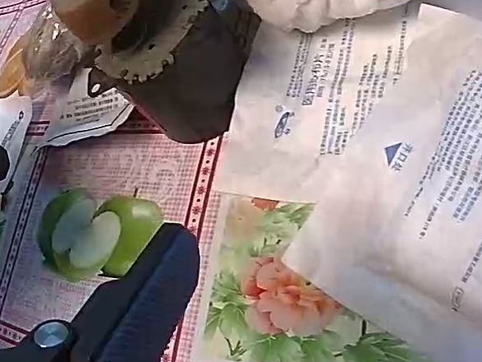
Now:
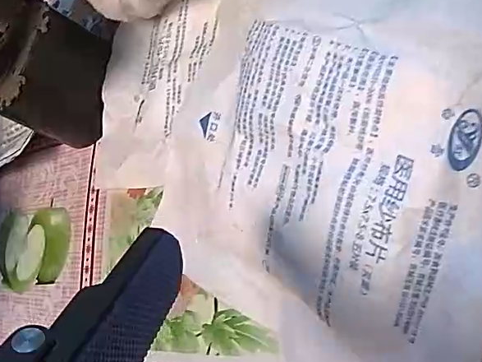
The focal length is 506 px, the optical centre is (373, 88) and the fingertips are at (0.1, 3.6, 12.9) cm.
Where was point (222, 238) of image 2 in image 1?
[394, 264]
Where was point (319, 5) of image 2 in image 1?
out of view
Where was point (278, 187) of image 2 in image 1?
out of view
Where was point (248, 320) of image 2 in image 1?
[403, 343]
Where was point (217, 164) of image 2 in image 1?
[402, 193]
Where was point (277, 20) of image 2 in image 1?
out of view
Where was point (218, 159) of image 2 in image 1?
[405, 188]
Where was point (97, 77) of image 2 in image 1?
[230, 76]
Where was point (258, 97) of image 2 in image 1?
[481, 140]
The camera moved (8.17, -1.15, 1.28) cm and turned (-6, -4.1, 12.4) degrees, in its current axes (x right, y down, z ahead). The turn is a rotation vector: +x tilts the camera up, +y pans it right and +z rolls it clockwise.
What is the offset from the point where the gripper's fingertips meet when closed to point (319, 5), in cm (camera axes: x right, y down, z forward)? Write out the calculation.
Same point in image 1: out of view, so can't triangulate
Estimated depth ~ 14.4 cm
Right of the camera = (x - centre x) * depth / focal length = (319 - 373) * 14.4 / 506 = -1.5 cm
Down from the camera = (y - centre y) * depth / focal length = (5 - 88) * 14.4 / 506 = -2.4 cm
From the fingertips = (right, down, depth) - fingertips = (-1.5, -2.4, 14.4) - (0.1, 3.6, 12.9) = (-1.6, -6.0, 1.5) cm
Between the fingers? no
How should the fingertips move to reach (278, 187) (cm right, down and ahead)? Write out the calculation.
Same point in image 1: out of view, so can't triangulate
Estimated depth ~ 14.0 cm
Right of the camera = (x - centre x) * depth / focal length = (278 - 373) * 14.0 / 506 = -2.6 cm
Down from the camera = (y - centre y) * depth / focal length = (187 - 88) * 14.0 / 506 = 2.7 cm
From the fingertips = (right, down, depth) - fingertips = (-2.6, 2.7, 14.0) - (0.1, 3.6, 12.9) = (-2.7, -0.9, 1.1) cm
Between the fingers? maybe
